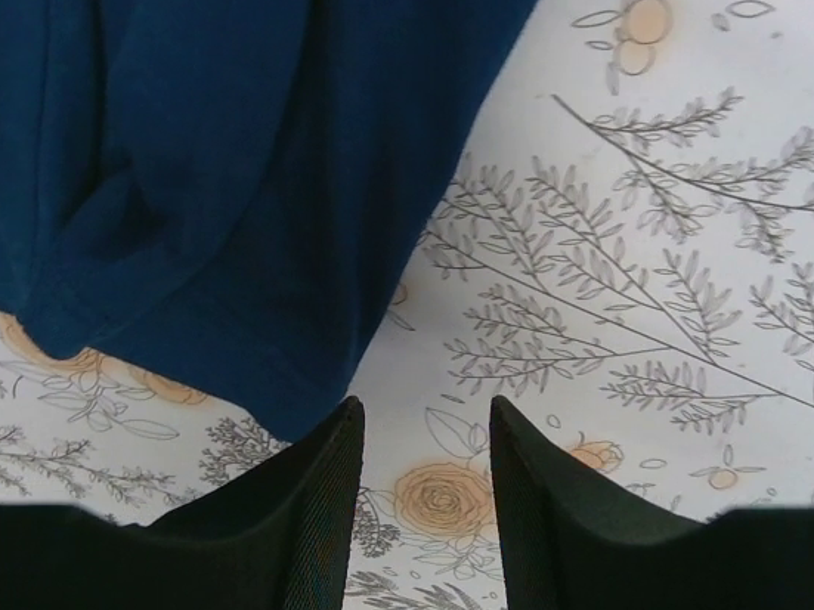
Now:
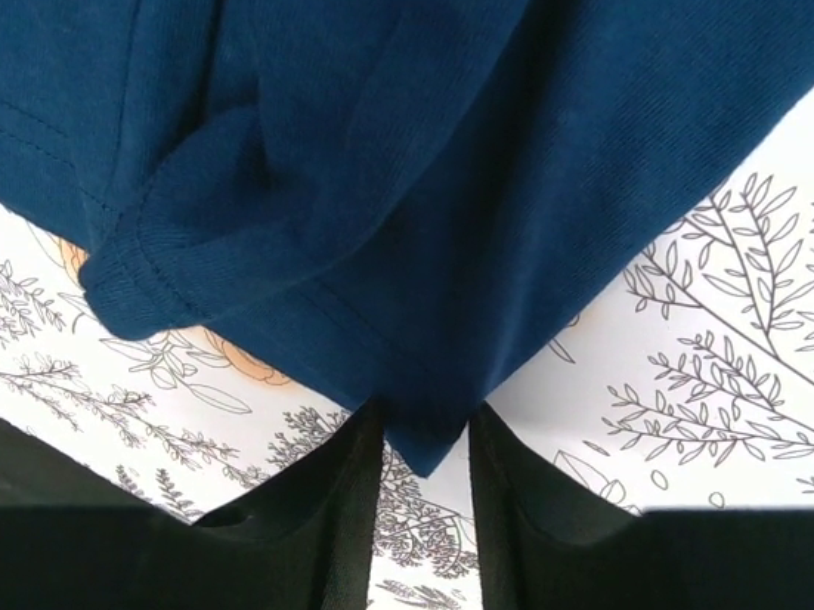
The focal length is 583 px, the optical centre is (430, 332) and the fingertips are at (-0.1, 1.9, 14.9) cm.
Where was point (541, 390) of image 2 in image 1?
[398, 359]
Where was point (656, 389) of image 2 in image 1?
[478, 337]
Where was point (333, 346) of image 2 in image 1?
[230, 354]
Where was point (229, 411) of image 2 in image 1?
[160, 438]
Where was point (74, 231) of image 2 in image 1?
[7, 296]
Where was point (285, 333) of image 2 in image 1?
[188, 343]
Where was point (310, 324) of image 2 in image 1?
[206, 334]
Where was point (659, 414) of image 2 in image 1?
[487, 358]
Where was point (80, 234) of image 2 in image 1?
[13, 296]
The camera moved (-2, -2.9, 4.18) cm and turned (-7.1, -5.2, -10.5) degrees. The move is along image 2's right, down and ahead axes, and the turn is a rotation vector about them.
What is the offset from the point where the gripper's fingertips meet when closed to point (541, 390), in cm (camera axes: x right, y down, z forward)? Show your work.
Same point in image 1: (398, 359)
Lens distortion: small
Corrected for the turn = (398, 359) rotated by (7.1, 5.2, 10.5) degrees = (453, 286)
Parallax in y = 286 - 390 = -104 px
Pixels from centre = 286 - 332 = -46 px
Depth = (focal length * move down - pixels from centre * move ahead) / parallax = (583 * (-2.9) - (-46) * 4.18) / (-104) = (-1690.7 - (-192.28)) / (-104) = -1498.42 / (-104) = 14.4 cm
Right of the camera = (x - centre x) * depth / focal length = (541 - 430) * 14.4 / 583 = 2.7 cm
Down from the camera = (y - centre y) * depth / focal length = (390 - 332) * 14.4 / 583 = 1.4 cm
From the fingertips = (right, down, depth) - fingertips = (2.7, 1.4, 14.4) - (-0.1, 1.9, 14.9) = (2.8, -0.5, -0.5) cm
Between the fingers? maybe
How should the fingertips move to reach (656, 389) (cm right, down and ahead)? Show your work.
Same point in image 1: (478, 337)
Lens distortion: small
Corrected for the turn = (478, 337) rotated by (7.1, 5.2, 10.5) degrees = (537, 278)
Parallax in x = 537 - 656 = -119 px
Pixels from centre = 537 - 430 = 107 px
Depth = (focal length * move right - pixels from centre * move ahead) / parallax = (583 * (-2) - 107 * 4.18) / (-119) = (-1166 - 447.26) / (-119) = -1613.26 / (-119) = 13.6 cm
Right of the camera = (x - centre x) * depth / focal length = (656 - 430) * 13.6 / 583 = 5.3 cm
Down from the camera = (y - centre y) * depth / focal length = (389 - 332) * 13.6 / 583 = 1.3 cm
From the fingertips = (right, down, depth) - fingertips = (5.3, 1.3, 13.6) - (-0.1, 1.9, 14.9) = (5.4, -0.6, -1.3) cm
Between the fingers? no
